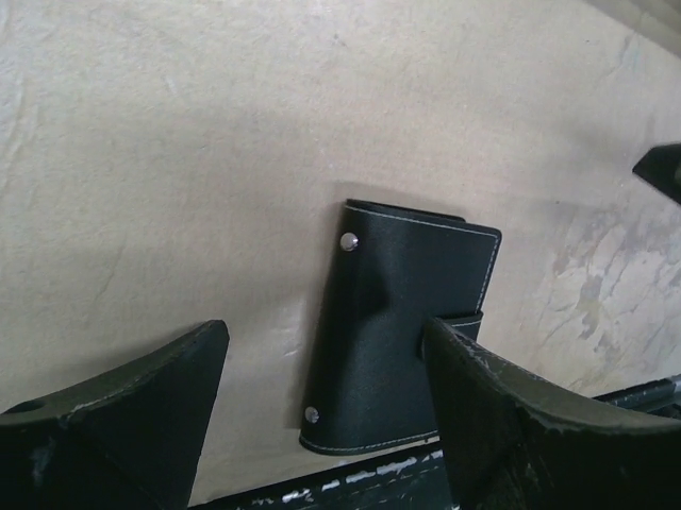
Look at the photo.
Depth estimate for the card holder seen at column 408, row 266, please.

approximately 16.8 cm

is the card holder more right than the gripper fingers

yes

